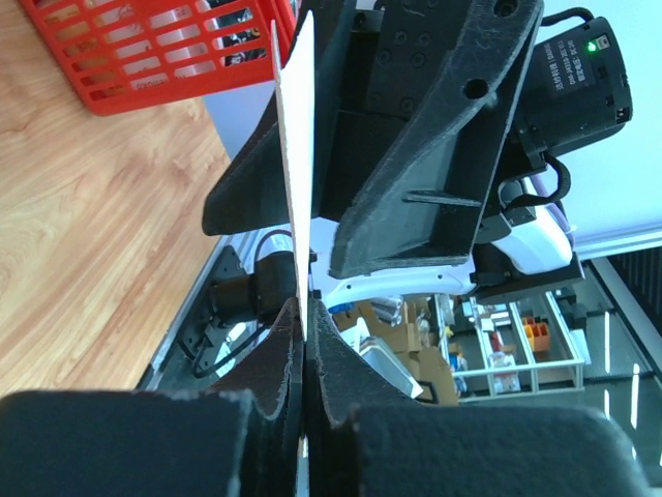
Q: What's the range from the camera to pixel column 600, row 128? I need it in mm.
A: 235 millimeters
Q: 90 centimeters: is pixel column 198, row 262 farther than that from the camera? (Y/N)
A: N
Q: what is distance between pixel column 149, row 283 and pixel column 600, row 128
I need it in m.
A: 0.435 meters
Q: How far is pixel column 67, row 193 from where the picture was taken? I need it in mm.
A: 401 millimeters
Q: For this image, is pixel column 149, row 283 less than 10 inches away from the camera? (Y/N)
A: N
